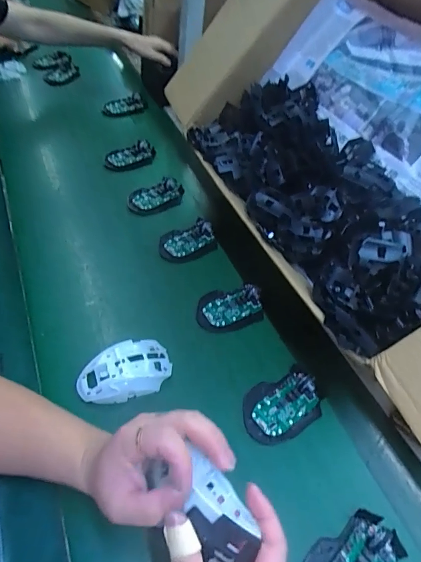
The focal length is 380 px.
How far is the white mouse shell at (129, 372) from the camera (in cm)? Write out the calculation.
Opposite edges: (75, 387), (169, 358)
Physical size ≈ 12.4 cm
Size in pixels = √((169 − 75)² + (387 − 358)²) = 98 px
Distance = focal length × physical size ÷ size in pixels = 380 × 12.4 ÷ 98 = 48.1 cm
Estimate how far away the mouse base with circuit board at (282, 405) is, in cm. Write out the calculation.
Opposite edges: (245, 427), (317, 389)
Physical size ≈ 10.4 cm
Size in pixels = √((317 − 245)² + (427 − 389)²) = 81 px
Distance = focal length × physical size ÷ size in pixels = 380 × 10.4 ÷ 81 = 48.8 cm
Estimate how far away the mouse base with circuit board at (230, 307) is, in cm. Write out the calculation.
Opposite edges: (196, 316), (261, 303)
Physical size ≈ 10.1 cm
Size in pixels = √((261 − 196)² + (316 − 303)²) = 66 px
Distance = focal length × physical size ÷ size in pixels = 380 × 10.1 ÷ 66 = 58.2 cm
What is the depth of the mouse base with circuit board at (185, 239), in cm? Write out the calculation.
Opposite edges: (160, 255), (213, 231)
Physical size ≈ 10.0 cm
Size in pixels = √((213 − 160)² + (255 − 231)²) = 58 px
Distance = focal length × physical size ÷ size in pixels = 380 × 10.0 ÷ 58 = 65.5 cm
